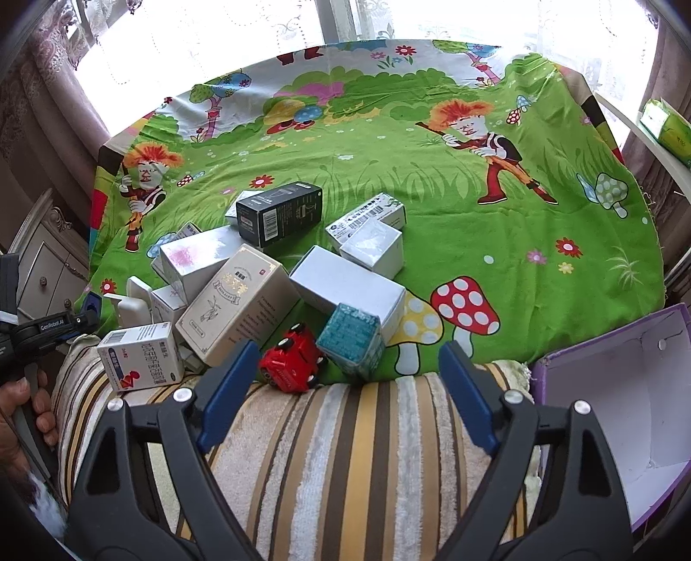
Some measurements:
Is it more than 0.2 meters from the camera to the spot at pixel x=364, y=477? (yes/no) No
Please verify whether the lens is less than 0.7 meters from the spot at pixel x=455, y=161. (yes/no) Yes
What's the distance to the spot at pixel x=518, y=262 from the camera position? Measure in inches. 8.6
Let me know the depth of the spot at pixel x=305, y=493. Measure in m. 0.087
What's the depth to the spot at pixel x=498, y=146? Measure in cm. 32.6
